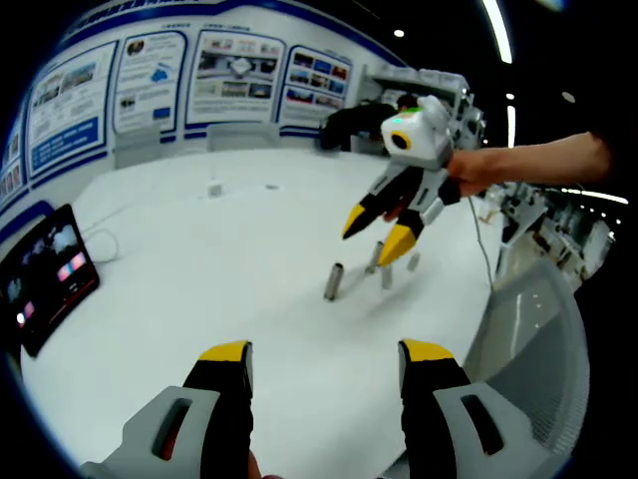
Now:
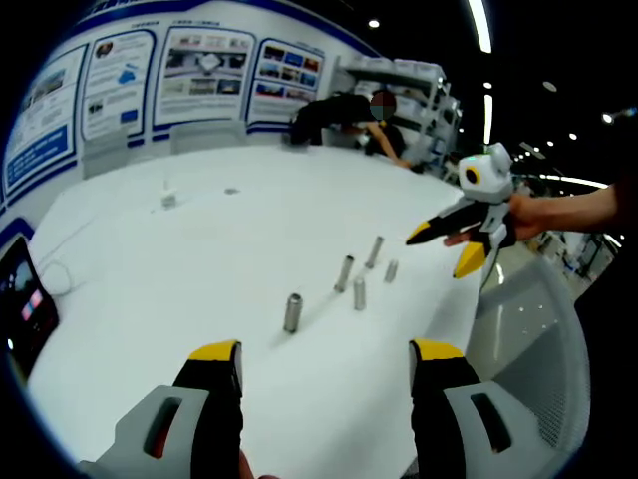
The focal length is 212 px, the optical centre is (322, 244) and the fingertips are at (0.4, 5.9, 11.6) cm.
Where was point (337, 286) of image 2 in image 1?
[368, 268]
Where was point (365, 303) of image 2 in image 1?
[391, 284]
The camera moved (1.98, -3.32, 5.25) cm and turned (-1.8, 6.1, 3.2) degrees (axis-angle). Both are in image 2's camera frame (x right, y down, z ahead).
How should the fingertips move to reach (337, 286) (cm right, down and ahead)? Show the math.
Same point in image 1: (368, 268)
Lens distortion: small
With the camera's turn undone = (368, 268) rotated by (1.8, -6.1, -3.2) degrees = (346, 259)
Parallax in y = 259 - 286 = -27 px
Pixels from centre = 259 - 244 = 15 px
Depth = (focal length * move down - pixels from centre * move ahead) / parallax = (212 * (-3.32) - 15 * 5.25) / (-27) = (-703.84 - 78.75) / (-27) = -782.59 / (-27) = 29.0 cm
Right of the camera: about 2.1 cm
Down from the camera: about 5.9 cm
Offset = (right, down, depth) - fingertips = (2.1, 5.9, 29.0) - (0.4, 5.9, 11.6) = (1.7, 0.0, 17.4) cm
Would closing now pinch that exact spot? no
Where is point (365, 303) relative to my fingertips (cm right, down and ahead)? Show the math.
Same point in image 1: (391, 284)
Lens distortion: small
With the camera's turn undone = (391, 284) rotated by (1.8, -6.1, -3.2) degrees = (368, 273)
Parallax in y = 273 - 303 = -30 px
Pixels from centre = 273 - 244 = 29 px
Depth = (focal length * move down - pixels from centre * move ahead) / parallax = (212 * (-3.32) - 29 * 5.25) / (-30) = (-703.84 - 152.25) / (-30) = -856.09 / (-30) = 28.5 cm
Right of the camera: about 6.0 cm
Down from the camera: about 8.2 cm
Offset = (right, down, depth) - fingertips = (6.0, 8.2, 28.5) - (0.4, 5.9, 11.6) = (5.6, 2.3, 16.9) cm
Would closing now pinch that exact spot? no
